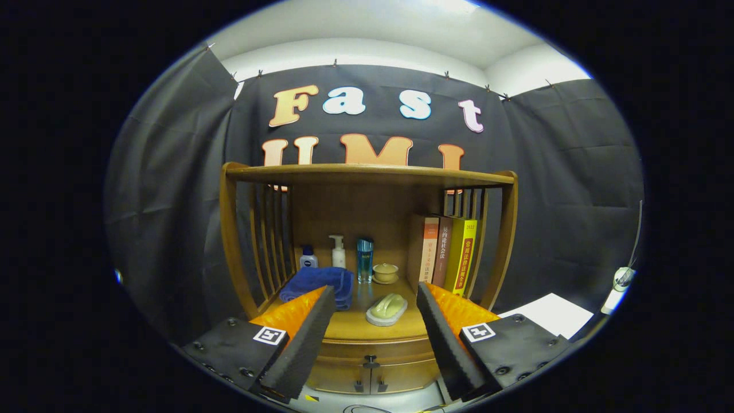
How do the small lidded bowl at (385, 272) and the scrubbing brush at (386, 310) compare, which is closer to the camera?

scrubbing brush

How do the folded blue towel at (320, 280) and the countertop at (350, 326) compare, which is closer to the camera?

countertop

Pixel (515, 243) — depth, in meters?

0.990

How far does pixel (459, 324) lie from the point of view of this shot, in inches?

3.0

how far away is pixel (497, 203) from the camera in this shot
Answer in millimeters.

935

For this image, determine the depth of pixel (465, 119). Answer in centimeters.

90.5

